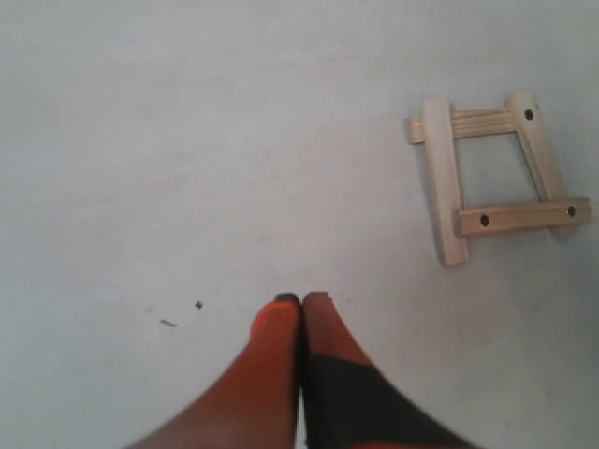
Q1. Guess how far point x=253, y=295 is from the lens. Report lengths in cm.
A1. 26.3 cm

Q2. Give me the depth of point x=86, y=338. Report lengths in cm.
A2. 23.4 cm

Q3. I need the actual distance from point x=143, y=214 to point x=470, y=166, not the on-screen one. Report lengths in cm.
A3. 21.9 cm

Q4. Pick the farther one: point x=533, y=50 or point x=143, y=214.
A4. Point x=533, y=50

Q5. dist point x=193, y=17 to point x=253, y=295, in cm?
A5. 17.0 cm

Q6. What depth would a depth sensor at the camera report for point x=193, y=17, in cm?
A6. 28.0 cm

